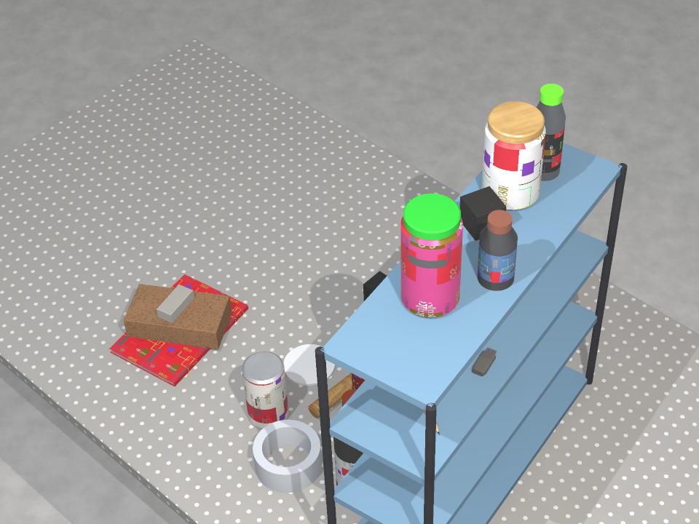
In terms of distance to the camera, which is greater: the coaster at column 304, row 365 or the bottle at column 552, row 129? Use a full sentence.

Of the coaster at column 304, row 365 and the bottle at column 552, row 129, the one with the larger depth is the coaster.

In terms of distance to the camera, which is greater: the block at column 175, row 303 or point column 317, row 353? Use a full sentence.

Of the block at column 175, row 303 and point column 317, row 353, the one with the larger depth is the block at column 175, row 303.

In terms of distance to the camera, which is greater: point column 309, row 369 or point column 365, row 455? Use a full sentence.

Of point column 309, row 369 and point column 365, row 455, the one with the larger depth is point column 309, row 369.

